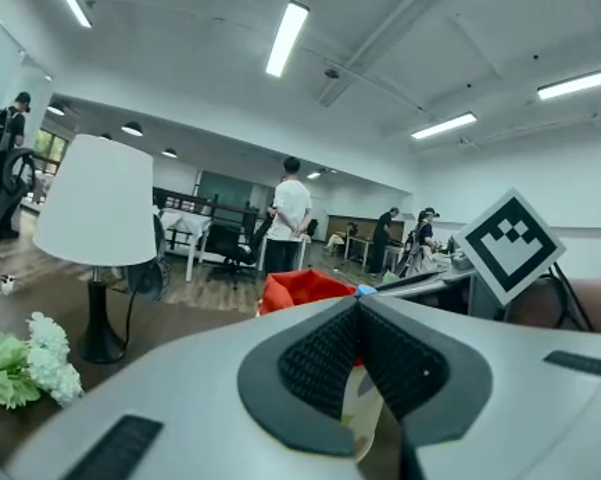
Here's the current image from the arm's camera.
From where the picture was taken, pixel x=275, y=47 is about 175 cm away.
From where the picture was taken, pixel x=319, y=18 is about 176 cm away.
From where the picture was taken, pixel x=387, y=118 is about 355 cm away.
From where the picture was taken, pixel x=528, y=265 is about 9 cm away.
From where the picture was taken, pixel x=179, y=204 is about 353 cm away.
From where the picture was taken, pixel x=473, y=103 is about 206 cm away.
